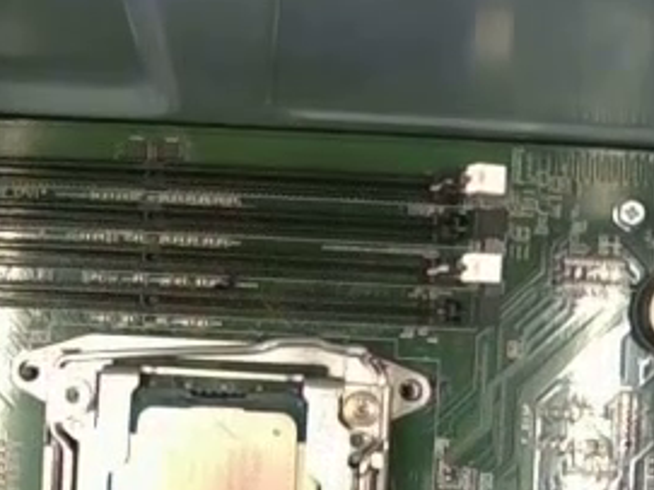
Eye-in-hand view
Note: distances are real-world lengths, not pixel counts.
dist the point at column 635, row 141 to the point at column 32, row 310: 15.4 cm
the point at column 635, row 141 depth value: 24.8 cm
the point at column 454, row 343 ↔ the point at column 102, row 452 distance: 9.0 cm
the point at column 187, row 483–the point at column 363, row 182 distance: 8.4 cm
